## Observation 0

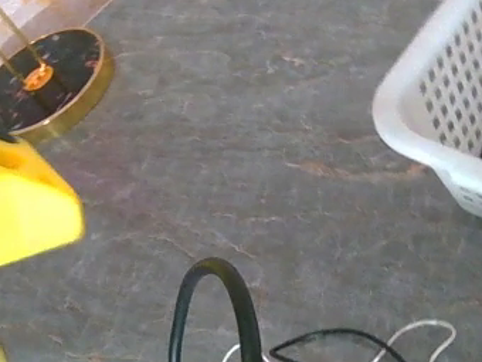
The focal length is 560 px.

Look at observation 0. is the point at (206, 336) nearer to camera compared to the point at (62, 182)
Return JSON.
{"answer": false}
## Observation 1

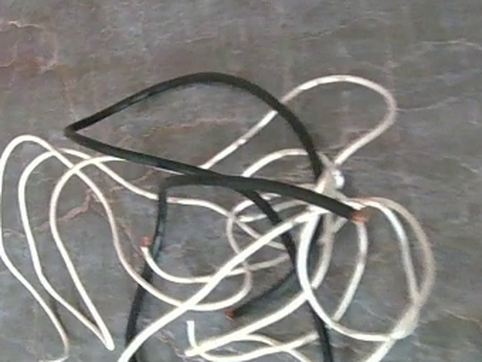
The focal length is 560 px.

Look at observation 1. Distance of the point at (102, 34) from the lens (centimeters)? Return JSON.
{"answer_cm": 23.2}
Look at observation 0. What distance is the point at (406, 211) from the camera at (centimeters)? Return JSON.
{"answer_cm": 37.3}
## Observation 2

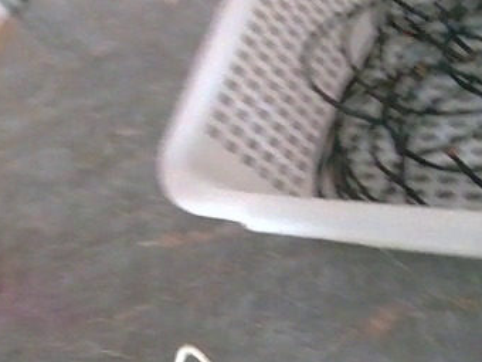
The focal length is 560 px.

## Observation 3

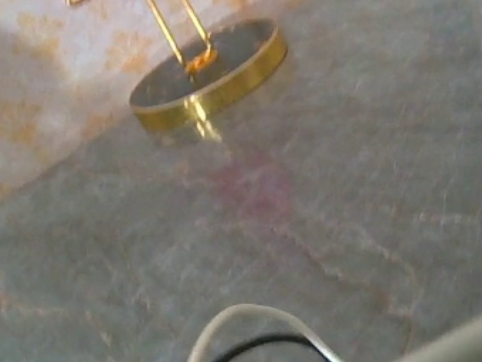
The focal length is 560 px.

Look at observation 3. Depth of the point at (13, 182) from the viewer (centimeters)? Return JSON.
{"answer_cm": 62.0}
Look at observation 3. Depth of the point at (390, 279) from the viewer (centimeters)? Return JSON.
{"answer_cm": 23.0}
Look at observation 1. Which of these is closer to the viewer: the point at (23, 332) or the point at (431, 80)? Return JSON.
{"answer": "point at (431, 80)"}
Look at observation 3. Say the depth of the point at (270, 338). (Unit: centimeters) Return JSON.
{"answer_cm": 23.4}
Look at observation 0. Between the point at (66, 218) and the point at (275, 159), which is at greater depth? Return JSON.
{"answer": "point at (275, 159)"}
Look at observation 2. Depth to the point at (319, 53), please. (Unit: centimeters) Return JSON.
{"answer_cm": 36.2}
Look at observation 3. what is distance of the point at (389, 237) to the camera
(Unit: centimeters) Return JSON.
{"answer_cm": 25.0}
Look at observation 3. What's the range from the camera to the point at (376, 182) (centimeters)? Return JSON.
{"answer_cm": 28.7}
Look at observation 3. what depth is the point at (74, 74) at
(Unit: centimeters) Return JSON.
{"answer_cm": 60.7}
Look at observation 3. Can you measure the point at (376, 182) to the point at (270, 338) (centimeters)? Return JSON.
{"answer_cm": 10.2}
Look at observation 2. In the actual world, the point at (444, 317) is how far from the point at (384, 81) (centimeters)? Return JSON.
{"answer_cm": 15.6}
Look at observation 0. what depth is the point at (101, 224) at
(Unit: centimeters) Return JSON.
{"answer_cm": 46.4}
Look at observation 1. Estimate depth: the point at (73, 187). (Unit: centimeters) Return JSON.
{"answer_cm": 22.5}
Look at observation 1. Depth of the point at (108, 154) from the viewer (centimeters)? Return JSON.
{"answer_cm": 21.8}
